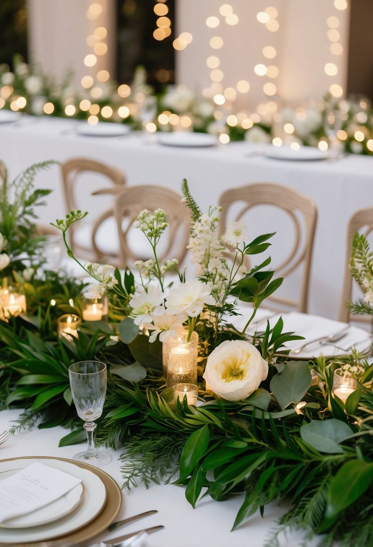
**Can the hand, opened 0.19 m, get around the chair backrest seen at (300,229)? Write 1 for yes and 0 for no.**
0

**The white plate seen at (296,153) or the silver knife seen at (130,519), which one's closer?**
the silver knife

**Length of the gold mercury glass candle holder seen at (180,359) (longest side)?**
around 0.10 m

**In this picture, how far from the camera is the gold mercury glass candle holder seen at (180,359)?**
around 1.75 m

**The stemmed glass goblet — real length?**
around 0.18 m

**Along its longest axis, how long is the white plate seen at (296,153)?**
around 0.24 m

**what depth is the chair backrest seen at (300,229) at**
around 3.21 m

